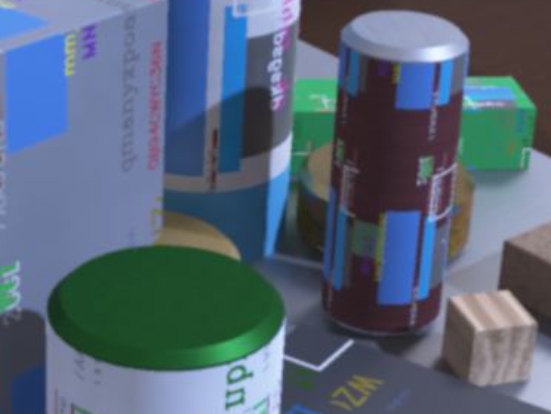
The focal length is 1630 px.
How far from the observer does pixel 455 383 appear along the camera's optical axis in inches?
25.96

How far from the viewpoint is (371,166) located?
671mm

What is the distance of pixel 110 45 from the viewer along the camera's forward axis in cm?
54.9

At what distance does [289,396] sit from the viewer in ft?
2.114

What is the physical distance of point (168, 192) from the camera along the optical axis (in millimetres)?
738

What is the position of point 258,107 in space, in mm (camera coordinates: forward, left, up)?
(729, 8, 44)

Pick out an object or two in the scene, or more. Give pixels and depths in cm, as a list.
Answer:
- block (489,339): 66.7 cm
- can (393,171): 66.9 cm

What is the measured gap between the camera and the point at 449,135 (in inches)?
26.45

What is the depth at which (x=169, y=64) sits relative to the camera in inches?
28.01

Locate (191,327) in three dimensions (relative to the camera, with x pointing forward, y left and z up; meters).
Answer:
(0.493, 0.025, -0.036)

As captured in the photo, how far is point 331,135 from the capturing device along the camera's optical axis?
2.776 feet
